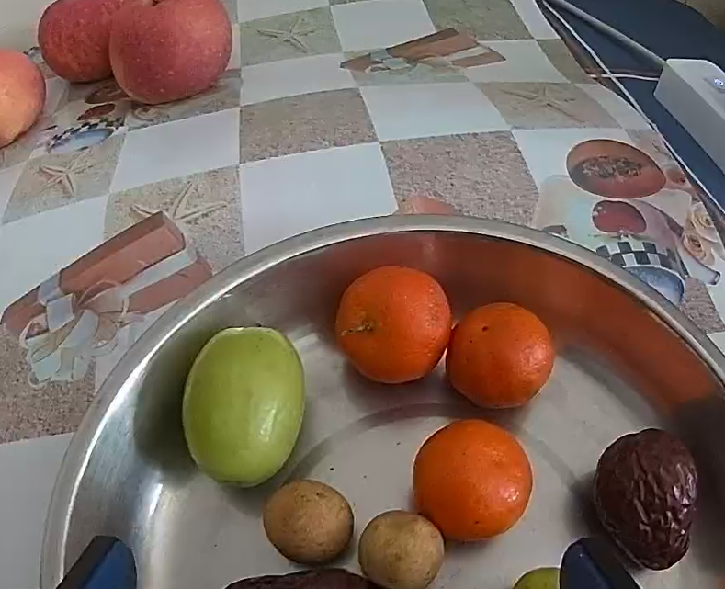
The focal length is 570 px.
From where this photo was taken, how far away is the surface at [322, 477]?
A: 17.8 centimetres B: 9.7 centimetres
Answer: A
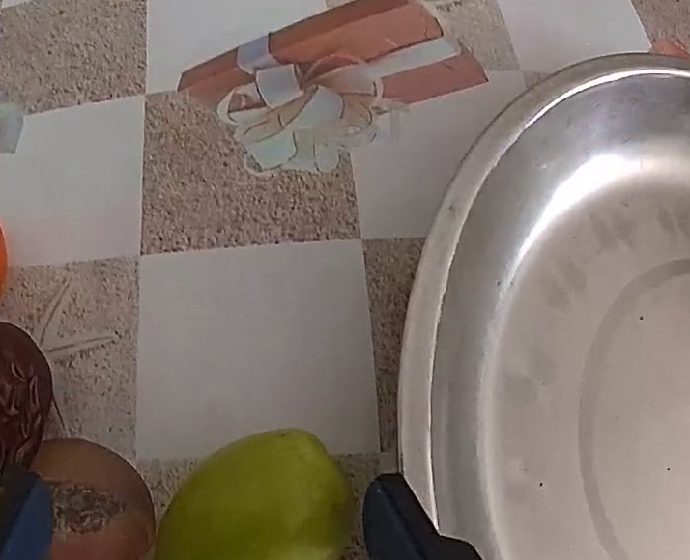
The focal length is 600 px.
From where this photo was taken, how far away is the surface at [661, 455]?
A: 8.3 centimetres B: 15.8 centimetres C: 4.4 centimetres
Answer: B
